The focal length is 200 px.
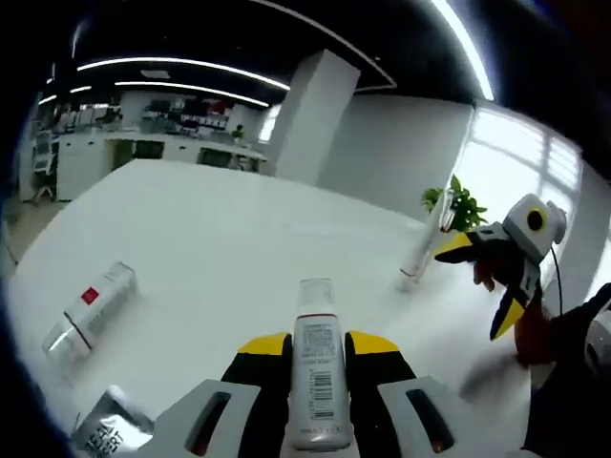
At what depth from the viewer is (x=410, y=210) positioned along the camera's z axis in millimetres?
2531

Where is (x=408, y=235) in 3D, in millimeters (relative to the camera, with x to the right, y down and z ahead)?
(432, -27, 878)

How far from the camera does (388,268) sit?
420 mm

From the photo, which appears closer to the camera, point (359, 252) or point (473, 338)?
point (473, 338)

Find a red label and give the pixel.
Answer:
(91, 305)

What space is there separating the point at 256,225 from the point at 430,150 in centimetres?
280.4

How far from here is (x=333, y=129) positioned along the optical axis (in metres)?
2.65

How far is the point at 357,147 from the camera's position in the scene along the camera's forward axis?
331.4 centimetres

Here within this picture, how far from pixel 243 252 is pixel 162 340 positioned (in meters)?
0.18

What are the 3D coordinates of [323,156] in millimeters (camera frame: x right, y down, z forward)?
(110, -1249, 2824)

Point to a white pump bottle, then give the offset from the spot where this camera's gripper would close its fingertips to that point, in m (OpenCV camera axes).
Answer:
(315, 382), offset (0.002, 0.014, -0.048)

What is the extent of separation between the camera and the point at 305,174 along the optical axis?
2.84m

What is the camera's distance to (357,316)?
239 mm

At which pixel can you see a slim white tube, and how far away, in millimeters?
(421, 250), 304 millimeters

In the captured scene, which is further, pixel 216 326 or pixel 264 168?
pixel 264 168

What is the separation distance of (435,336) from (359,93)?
14.575 ft

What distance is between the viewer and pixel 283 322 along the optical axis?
190 millimetres

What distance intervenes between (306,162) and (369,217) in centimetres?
215.6

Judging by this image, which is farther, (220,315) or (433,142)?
(433,142)

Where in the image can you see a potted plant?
[458, 205]

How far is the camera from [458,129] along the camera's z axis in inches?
73.95

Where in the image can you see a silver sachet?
(111, 434)
